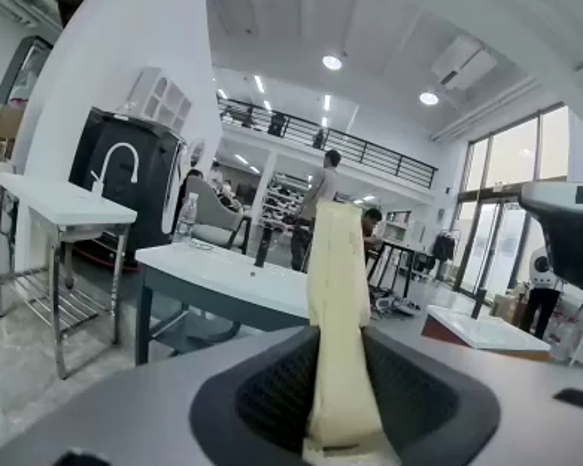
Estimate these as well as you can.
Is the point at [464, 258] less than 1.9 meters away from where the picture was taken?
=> no
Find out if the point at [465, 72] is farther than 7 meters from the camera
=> no
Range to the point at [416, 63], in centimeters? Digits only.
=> 421
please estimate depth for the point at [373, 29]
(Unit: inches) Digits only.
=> 153
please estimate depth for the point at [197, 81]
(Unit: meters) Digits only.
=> 3.05
